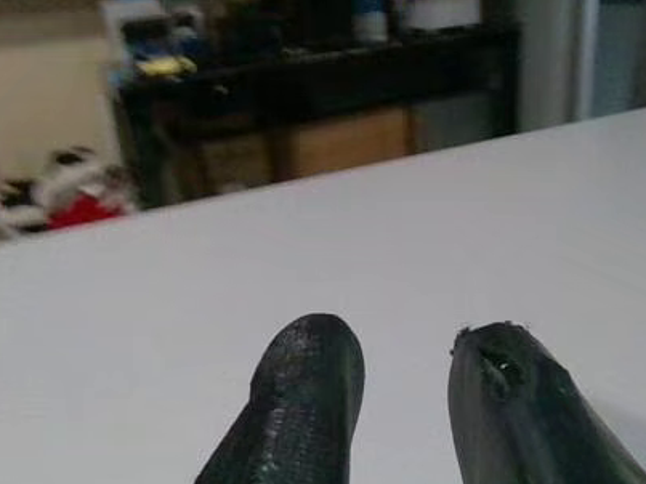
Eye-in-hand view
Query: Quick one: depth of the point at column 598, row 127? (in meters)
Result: 0.908
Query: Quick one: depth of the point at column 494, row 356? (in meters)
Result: 0.083
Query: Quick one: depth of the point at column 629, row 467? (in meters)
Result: 0.064
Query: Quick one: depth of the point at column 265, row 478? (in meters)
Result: 0.062
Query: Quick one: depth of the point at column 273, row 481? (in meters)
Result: 0.061
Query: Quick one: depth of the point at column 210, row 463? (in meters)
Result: 0.069
